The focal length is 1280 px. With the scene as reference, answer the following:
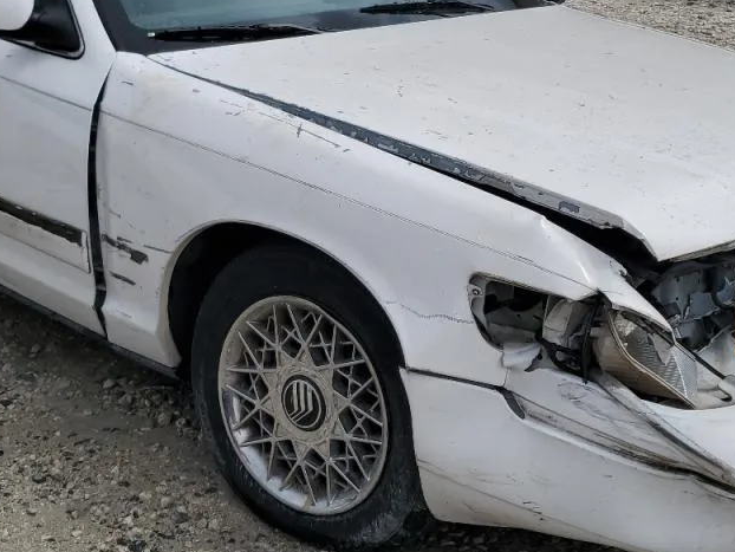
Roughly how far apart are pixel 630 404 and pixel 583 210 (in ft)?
1.23

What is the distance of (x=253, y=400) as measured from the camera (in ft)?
10.2

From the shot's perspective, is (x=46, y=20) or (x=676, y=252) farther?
(x=46, y=20)

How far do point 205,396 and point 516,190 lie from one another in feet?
3.54

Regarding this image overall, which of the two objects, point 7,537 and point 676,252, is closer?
point 676,252

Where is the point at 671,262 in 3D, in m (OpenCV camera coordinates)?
(0.60, -0.03, 2.53)

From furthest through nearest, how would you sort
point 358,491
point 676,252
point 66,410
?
point 66,410, point 358,491, point 676,252

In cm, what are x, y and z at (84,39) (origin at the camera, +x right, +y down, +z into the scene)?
(-73, -61, 327)

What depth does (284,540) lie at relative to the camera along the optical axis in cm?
314

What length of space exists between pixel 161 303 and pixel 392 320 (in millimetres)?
796

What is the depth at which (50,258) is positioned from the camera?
3.49 metres

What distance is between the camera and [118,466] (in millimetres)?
3502

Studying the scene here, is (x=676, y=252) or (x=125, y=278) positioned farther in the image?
(x=125, y=278)

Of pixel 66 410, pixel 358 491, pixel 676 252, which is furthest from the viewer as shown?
pixel 66 410

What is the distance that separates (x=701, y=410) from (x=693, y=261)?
312 millimetres

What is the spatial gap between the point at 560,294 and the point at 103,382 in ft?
6.48

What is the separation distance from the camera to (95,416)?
3.77m

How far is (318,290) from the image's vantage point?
110 inches

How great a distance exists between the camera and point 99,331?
3438 millimetres

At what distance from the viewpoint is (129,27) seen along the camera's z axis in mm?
3275

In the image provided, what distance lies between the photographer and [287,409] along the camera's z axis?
3.03 m

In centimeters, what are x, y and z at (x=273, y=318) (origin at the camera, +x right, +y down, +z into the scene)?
(-22, 10, 298)

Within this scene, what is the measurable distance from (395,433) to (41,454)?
1247 millimetres
